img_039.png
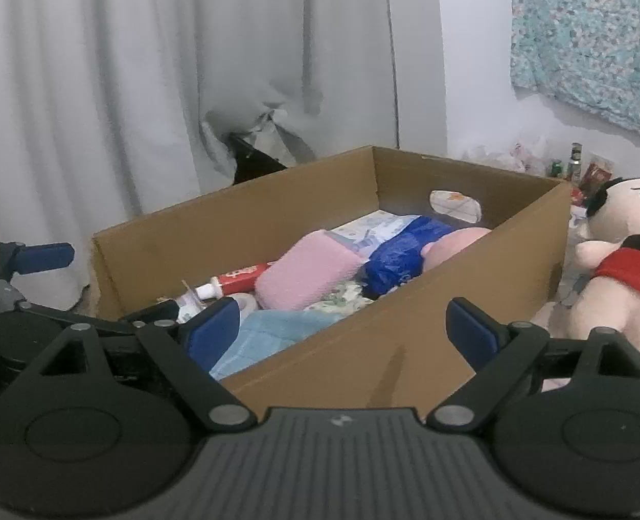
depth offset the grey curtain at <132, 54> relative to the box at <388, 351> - 65 centimetres
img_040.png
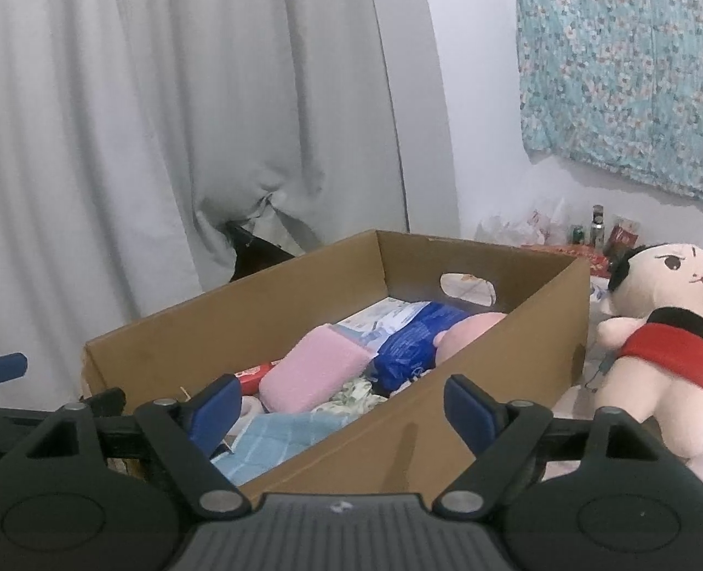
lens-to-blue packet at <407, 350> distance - 39 centimetres
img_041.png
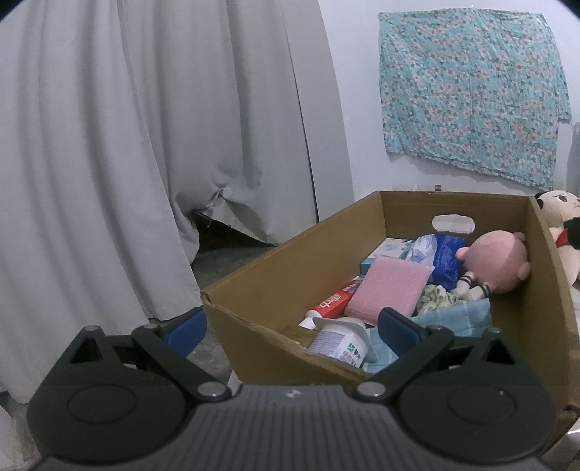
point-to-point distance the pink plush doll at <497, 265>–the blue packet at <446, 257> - 8 centimetres
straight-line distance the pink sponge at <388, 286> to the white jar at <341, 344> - 13 centimetres
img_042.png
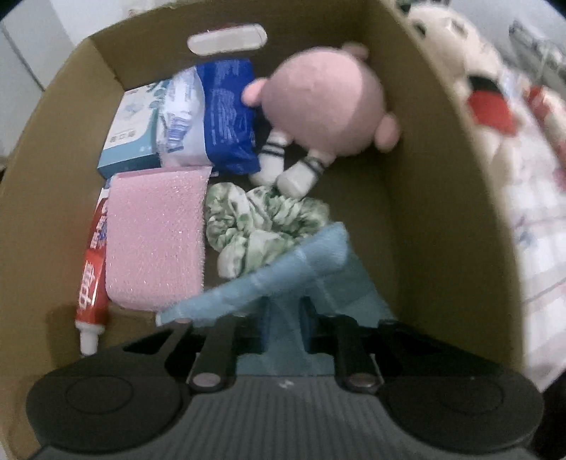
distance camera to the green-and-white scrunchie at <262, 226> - 16 centimetres
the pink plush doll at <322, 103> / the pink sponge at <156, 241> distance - 12 centimetres
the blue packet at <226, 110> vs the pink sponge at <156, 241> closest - the pink sponge
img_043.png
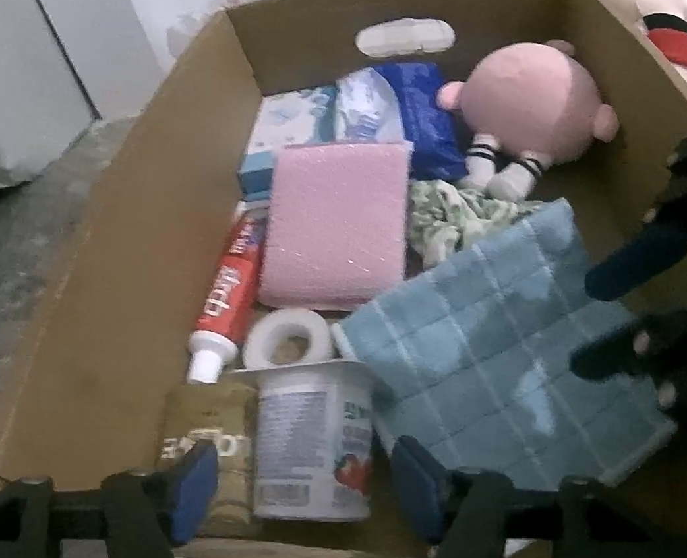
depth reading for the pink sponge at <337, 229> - 27 centimetres
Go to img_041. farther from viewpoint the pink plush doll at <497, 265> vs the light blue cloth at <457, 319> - the pink plush doll
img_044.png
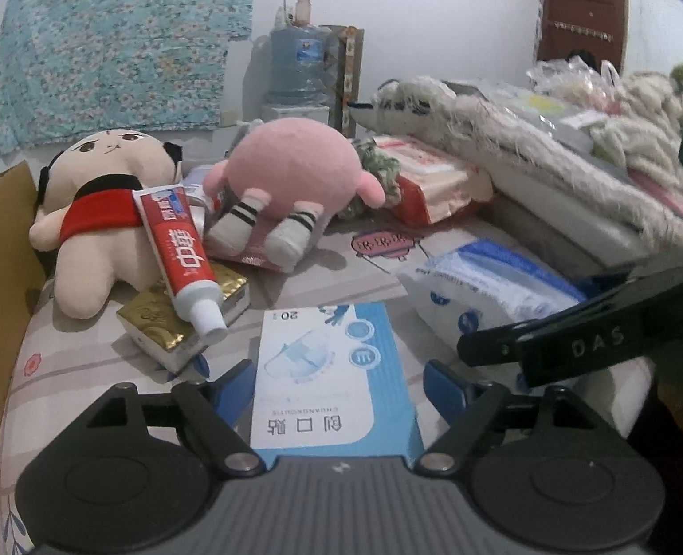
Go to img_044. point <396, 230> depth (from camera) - 30 centimetres
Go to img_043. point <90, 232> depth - 18 centimetres
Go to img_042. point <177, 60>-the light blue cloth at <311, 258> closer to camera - the light blue cloth at <311, 258>
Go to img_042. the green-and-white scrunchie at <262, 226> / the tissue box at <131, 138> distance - 13 centimetres
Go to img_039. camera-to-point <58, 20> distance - 68 centimetres
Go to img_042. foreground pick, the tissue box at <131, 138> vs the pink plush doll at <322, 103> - the pink plush doll
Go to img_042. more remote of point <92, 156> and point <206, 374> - point <92, 156>
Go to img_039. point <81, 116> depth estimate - 83 centimetres
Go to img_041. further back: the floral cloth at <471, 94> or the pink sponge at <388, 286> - the floral cloth
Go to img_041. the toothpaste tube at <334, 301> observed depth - 33 centimetres
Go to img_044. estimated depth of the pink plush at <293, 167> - 19 centimetres
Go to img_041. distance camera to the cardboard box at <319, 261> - 33 centimetres
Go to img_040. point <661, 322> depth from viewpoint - 26 centimetres
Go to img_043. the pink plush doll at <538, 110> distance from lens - 28 centimetres
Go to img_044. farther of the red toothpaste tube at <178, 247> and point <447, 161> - point <447, 161>
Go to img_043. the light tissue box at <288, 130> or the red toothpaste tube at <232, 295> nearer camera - the red toothpaste tube
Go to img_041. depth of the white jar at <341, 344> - 22 centimetres
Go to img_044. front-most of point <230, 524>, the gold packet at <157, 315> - point <230, 524>
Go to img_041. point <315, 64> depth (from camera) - 117 centimetres
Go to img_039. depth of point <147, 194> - 105 centimetres
